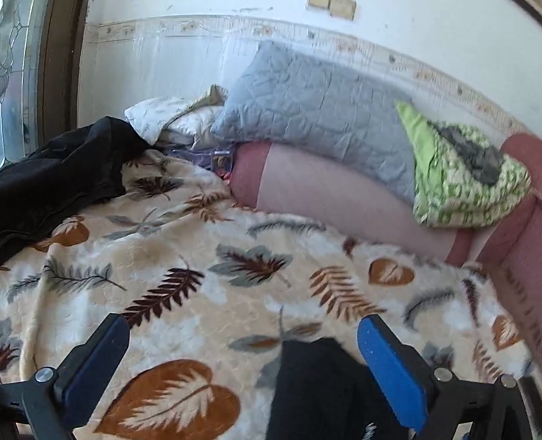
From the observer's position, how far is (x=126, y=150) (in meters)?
0.688

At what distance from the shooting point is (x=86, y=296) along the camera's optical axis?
0.306 metres

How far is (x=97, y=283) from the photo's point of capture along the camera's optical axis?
0.332 meters

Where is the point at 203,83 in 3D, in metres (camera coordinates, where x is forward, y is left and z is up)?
(0.912, 0.242, 0.520)

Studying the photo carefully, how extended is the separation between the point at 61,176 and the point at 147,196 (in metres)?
0.236

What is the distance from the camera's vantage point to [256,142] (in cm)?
74.8

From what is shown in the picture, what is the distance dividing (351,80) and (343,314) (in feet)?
2.237

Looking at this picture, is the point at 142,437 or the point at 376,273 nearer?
the point at 142,437

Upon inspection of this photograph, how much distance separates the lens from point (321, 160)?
723 mm

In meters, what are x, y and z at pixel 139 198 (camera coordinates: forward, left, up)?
(0.601, 0.318, 0.055)

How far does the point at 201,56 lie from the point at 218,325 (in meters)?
0.946

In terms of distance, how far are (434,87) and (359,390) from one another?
1001mm

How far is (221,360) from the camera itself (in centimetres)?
30.6

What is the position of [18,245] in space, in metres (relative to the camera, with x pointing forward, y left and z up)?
(0.326, 0.450, -0.039)

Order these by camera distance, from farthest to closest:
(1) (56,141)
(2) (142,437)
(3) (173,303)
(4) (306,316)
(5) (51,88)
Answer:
(5) (51,88), (1) (56,141), (4) (306,316), (3) (173,303), (2) (142,437)

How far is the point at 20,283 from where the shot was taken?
27.8 centimetres

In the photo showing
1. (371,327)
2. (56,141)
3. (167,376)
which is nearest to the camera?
(371,327)

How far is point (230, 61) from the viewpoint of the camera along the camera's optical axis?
86.6cm

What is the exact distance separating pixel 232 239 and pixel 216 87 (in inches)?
21.95

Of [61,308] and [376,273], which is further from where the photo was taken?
[376,273]

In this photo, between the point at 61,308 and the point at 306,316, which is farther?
the point at 306,316

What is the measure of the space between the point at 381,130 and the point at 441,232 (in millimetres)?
344

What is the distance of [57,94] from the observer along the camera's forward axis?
79.3 cm
